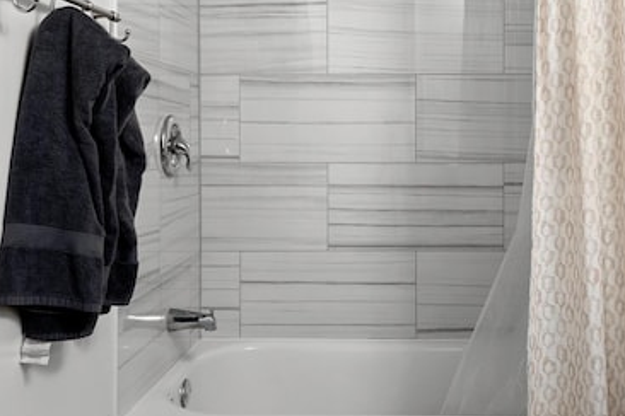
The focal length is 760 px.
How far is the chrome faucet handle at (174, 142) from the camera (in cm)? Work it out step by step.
Edge pixels: (165, 115), (177, 175)
Real span ≈ 18.4 cm
Apparent span = √((177 − 165)² + (175 − 115)²) = 61 px
Depth = focal length × real span ÷ apparent span = 760 × 18.4 ÷ 61 = 229.2 cm
